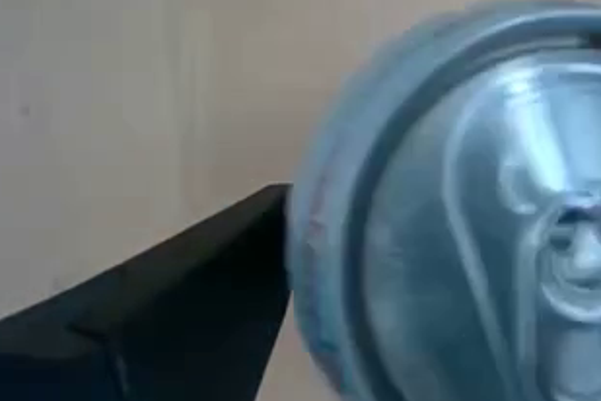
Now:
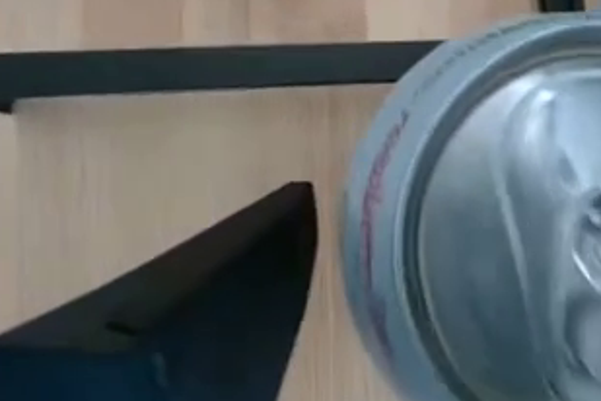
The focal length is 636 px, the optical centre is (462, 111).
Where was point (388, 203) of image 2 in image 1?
moved
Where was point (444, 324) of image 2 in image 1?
moved
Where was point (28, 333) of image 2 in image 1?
on the gripper
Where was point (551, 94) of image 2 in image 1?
moved
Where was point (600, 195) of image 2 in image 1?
moved
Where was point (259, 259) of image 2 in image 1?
on the gripper
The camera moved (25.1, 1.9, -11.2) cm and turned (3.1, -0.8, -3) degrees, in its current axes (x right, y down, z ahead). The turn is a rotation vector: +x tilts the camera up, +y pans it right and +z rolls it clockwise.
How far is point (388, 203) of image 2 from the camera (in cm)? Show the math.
Same point in image 1: it moved, so can't triangulate
Depth by eye ≈ 7.9 cm
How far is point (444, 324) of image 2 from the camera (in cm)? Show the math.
Same point in image 1: it moved, so can't triangulate
Depth by eye ≈ 7.7 cm
